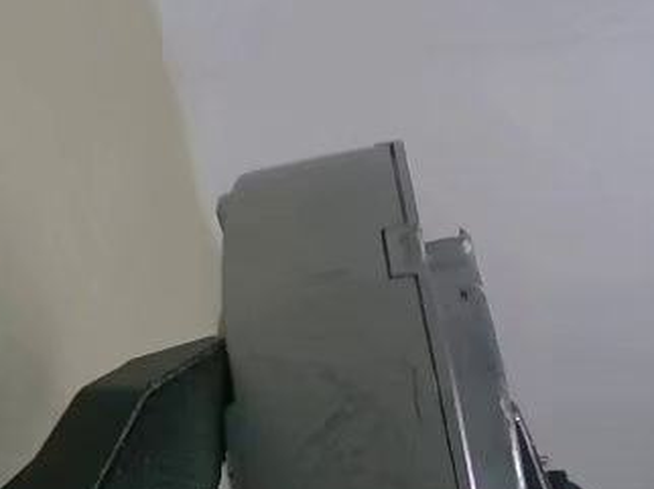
Determine whether the surface at (159, 27) is positioned farther from the camera than the surface at (228, 429).
Answer:
Yes
Next, the distance between the surface at (159, 27) and the surface at (228, 429). In millimeters, please.
Answer:
638
Is the surface at (368, 394) or the surface at (100, 453) the nearer one?
Answer:
surface at (100, 453)
Find the distance between the surface at (305, 333) and the camera. In millimeters, please.
Answer:
102
depth from camera for the surface at (370, 283)
In millimeters, please.
Answer:
104
From the camera, how far is the surface at (344, 165), in millimeters?
Answer:
121
Report the point-to-point distance between the surface at (100, 453) and the surface at (368, 394). In millimeters, please.
Answer:
37
